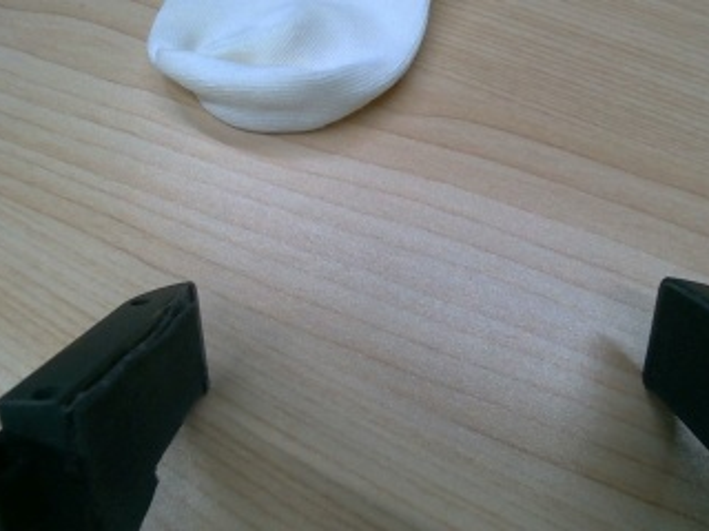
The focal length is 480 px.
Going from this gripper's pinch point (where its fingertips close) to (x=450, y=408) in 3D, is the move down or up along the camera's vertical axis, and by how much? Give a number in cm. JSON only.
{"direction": "down", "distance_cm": 2.2}

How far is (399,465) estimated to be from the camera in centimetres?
9.2

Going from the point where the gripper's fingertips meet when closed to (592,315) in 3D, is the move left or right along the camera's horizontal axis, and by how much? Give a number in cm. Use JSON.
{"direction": "right", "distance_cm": 3.7}

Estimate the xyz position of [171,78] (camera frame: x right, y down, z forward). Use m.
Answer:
(-0.049, -0.050, 0.132)

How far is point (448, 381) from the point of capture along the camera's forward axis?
0.099 meters

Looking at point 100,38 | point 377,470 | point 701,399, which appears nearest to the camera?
point 701,399

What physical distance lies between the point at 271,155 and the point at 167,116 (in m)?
0.033

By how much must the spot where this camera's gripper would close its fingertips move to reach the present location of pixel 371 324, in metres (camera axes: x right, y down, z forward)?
(-0.012, 0.006, -0.006)

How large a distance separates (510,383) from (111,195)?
0.106m

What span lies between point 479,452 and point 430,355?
0.070 feet

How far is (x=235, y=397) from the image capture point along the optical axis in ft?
0.329

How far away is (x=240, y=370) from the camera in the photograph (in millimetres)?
103

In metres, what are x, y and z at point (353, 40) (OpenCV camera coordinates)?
(0.000, -0.062, 0.133)

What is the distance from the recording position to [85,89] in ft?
0.467

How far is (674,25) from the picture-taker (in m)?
0.143

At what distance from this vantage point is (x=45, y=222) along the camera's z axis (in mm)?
122

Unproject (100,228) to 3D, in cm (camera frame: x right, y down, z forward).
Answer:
(-6.1, -0.9, 12.0)

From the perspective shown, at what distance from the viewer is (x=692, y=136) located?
12.4cm

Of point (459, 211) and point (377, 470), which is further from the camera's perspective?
point (459, 211)

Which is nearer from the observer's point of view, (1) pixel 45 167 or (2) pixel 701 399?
(2) pixel 701 399

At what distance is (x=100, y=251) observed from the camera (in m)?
0.117

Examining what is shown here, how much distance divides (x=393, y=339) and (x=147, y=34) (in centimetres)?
12.3

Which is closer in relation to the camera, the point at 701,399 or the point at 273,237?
the point at 701,399

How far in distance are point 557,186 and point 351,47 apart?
0.067m

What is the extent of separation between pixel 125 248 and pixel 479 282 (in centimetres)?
8.3

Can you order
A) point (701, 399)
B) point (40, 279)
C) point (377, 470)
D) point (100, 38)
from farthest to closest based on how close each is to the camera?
point (100, 38), point (40, 279), point (377, 470), point (701, 399)

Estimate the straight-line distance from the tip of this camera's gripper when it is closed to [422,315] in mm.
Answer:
7
